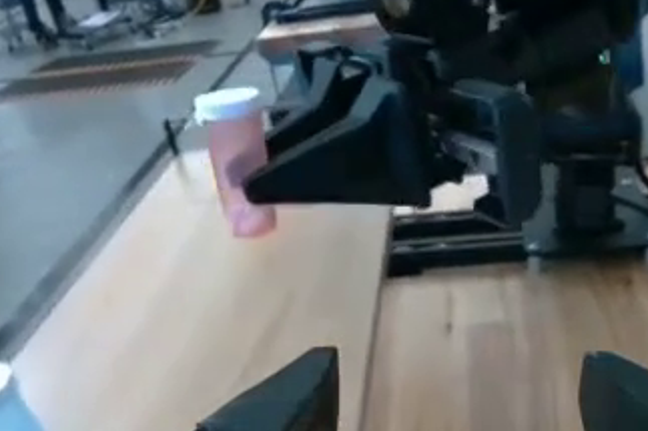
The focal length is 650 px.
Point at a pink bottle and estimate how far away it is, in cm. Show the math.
Position in the image: (229, 109)
Opposite edges: (225, 89), (243, 236)
Size in pixels = √((243 - 225)² + (236 - 89)²) = 148 px
Actual size ≈ 6.2 cm
Depth = focal length × actual size / size in pixels = 650 × 6.2 / 148 = 27.2 cm
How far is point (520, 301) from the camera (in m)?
0.56
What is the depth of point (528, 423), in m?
0.45
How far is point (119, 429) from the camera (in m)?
0.29
